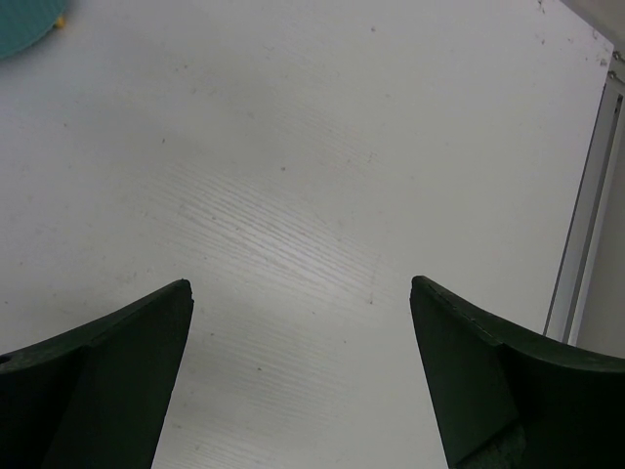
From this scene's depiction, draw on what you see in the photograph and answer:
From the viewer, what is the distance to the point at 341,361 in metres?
0.291

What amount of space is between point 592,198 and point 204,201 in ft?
1.284

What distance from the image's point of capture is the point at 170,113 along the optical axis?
0.271 meters

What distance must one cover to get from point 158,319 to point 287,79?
23.9 cm

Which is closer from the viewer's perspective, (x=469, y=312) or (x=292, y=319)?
(x=469, y=312)

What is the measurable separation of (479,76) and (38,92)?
0.360m

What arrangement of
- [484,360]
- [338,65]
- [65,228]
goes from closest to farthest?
[484,360] → [65,228] → [338,65]

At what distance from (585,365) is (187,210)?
247 millimetres

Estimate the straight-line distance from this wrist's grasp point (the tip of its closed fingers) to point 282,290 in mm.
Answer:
136

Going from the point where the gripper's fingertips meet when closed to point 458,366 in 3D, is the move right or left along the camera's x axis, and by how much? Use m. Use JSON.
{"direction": "right", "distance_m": 0.043}

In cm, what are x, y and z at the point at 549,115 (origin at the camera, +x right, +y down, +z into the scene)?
(23.8, -12.3, 38.7)

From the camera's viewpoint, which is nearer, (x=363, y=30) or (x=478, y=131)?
(x=363, y=30)

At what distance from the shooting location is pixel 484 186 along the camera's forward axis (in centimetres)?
35.1

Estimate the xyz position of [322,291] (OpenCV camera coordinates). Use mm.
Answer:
(6, 41, 292)

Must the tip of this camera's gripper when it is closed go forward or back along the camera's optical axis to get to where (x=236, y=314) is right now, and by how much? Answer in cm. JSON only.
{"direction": "forward", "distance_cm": 12.1}

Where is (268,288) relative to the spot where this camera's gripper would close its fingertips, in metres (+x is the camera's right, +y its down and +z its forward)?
(-0.028, 0.018, 0.130)

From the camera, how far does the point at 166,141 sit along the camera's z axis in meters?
0.268

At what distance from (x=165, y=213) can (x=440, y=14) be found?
1.007 ft

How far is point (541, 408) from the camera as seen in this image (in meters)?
0.063

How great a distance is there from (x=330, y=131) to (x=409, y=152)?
0.073m

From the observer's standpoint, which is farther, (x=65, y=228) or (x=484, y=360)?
(x=65, y=228)

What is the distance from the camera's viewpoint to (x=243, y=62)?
29.2cm

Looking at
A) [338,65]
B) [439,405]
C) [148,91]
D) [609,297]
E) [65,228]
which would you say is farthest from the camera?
[609,297]

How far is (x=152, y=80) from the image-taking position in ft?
0.885

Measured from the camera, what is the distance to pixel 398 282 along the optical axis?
31.3 cm

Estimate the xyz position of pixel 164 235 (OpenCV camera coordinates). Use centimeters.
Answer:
(-10.2, -0.1, 26.1)

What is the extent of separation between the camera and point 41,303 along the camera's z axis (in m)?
0.235
